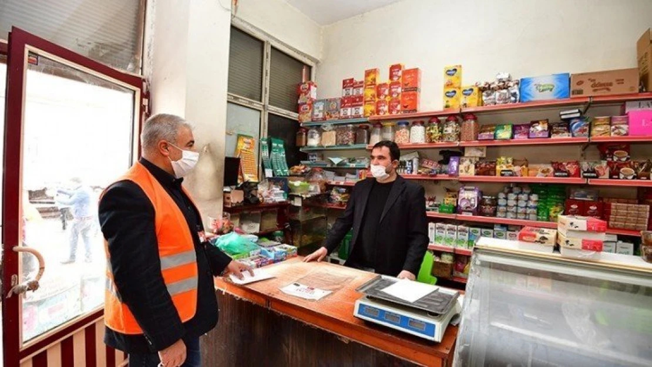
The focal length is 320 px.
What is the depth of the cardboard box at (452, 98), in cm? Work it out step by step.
Opposite edges: (452, 88), (452, 108)
Actual size ≈ 23.9 cm
Size in pixels = 108 - 88 = 20 px
Distance from the camera = focal length * actual size / size in pixels = 320 * 23.9 / 20 = 382.4 cm
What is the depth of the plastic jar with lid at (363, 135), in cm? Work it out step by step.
Opposite edges: (362, 125), (362, 144)
Actual size ≈ 27.2 cm
Size in pixels = 144 - 125 = 19 px
Distance from the camera = focal length * actual size / size in pixels = 320 * 27.2 / 19 = 458.1 cm
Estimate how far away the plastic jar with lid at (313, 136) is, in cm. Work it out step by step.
Opposite edges: (313, 127), (313, 147)
Actual size ≈ 30.6 cm
Size in pixels = 147 - 127 = 20 px
Distance from the camera = focal length * actual size / size in pixels = 320 * 30.6 / 20 = 489.6 cm
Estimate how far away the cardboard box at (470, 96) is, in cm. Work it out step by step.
Opposite edges: (470, 85), (470, 107)
Actual size ≈ 24.7 cm
Size in pixels = 107 - 85 = 22 px
Distance from the camera = focal length * actual size / size in pixels = 320 * 24.7 / 22 = 359.3 cm
